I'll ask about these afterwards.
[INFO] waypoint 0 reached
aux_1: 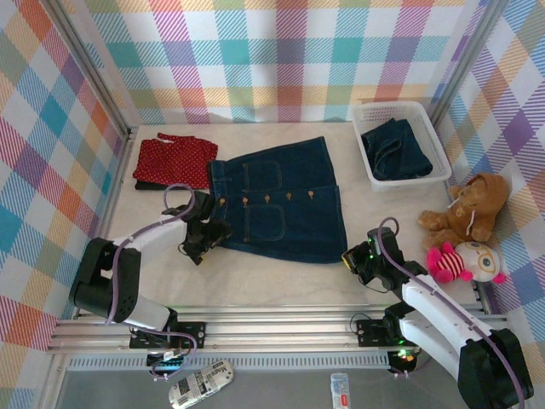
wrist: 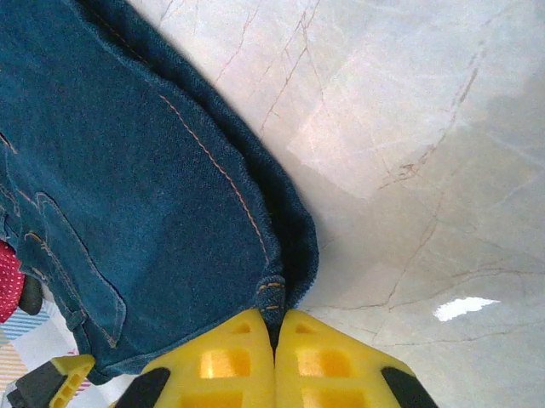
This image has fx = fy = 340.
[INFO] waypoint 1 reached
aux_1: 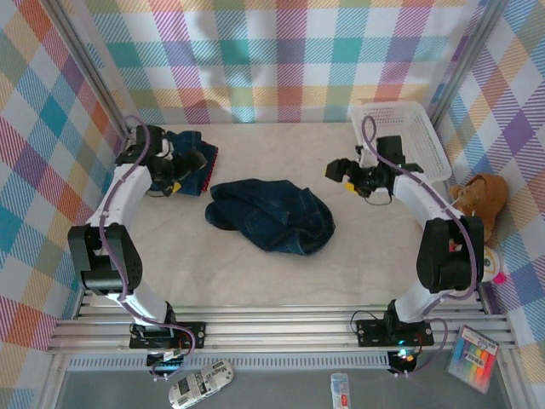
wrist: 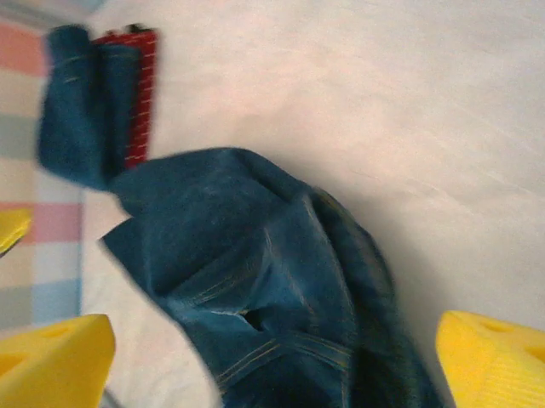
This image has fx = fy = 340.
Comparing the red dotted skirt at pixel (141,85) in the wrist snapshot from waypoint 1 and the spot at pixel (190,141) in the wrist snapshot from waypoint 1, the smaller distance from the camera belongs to the spot at pixel (190,141) in the wrist snapshot from waypoint 1.
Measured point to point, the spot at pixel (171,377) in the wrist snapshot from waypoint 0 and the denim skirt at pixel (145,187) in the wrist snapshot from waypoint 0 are 11.2 centimeters apart.
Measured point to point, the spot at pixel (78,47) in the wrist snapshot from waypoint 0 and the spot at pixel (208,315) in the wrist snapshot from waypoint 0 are 13.6 centimeters apart.
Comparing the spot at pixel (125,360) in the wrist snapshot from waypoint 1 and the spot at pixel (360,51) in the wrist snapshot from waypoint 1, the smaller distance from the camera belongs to the spot at pixel (360,51) in the wrist snapshot from waypoint 1.
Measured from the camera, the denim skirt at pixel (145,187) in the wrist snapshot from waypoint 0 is 15.7 centimeters away.
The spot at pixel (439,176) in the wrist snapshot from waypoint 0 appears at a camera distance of 7.4 centimeters.
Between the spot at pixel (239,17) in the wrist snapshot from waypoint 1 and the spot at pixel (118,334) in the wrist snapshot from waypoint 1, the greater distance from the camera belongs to the spot at pixel (118,334) in the wrist snapshot from waypoint 1.
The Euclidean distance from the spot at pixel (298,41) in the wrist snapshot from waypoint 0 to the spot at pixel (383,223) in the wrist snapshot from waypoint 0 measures 5.2 centimeters.
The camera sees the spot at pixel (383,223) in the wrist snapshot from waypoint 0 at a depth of 8.8 centimeters.
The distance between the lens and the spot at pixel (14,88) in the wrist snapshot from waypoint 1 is 66.4 centimeters.
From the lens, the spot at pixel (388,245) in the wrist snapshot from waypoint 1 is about 22.3 centimeters away.
